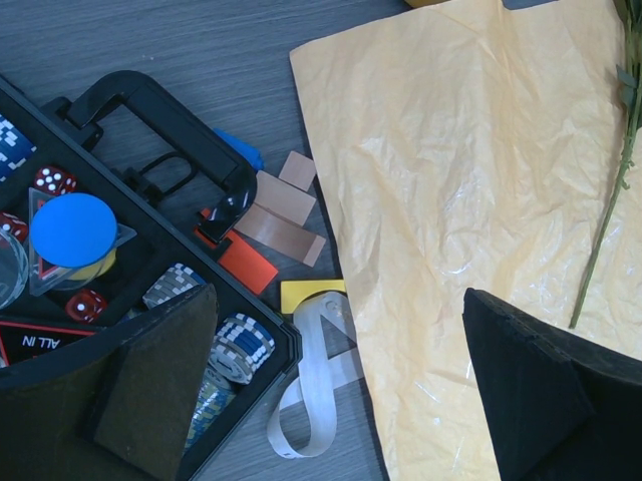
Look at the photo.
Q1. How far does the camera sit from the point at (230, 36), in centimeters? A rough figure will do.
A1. 37 centimeters

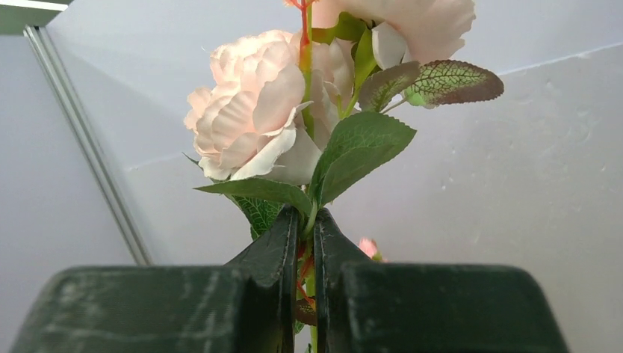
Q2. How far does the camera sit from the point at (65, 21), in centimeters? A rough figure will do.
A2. 69 centimeters

